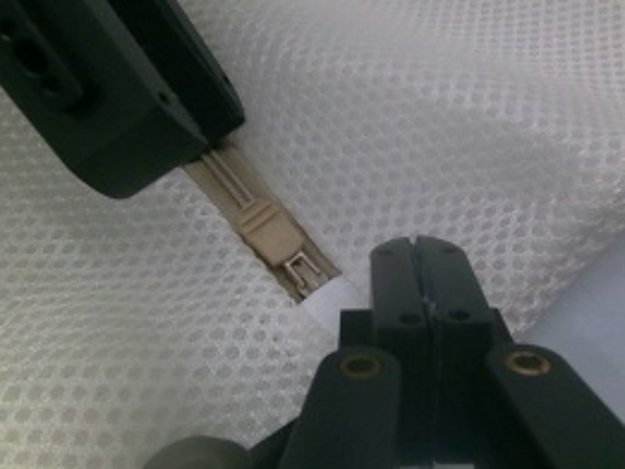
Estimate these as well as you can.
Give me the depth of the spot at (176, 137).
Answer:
Looks like 9.8 centimetres.
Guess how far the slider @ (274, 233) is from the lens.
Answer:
It's 10.2 centimetres away.
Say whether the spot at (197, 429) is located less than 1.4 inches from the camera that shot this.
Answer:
No.
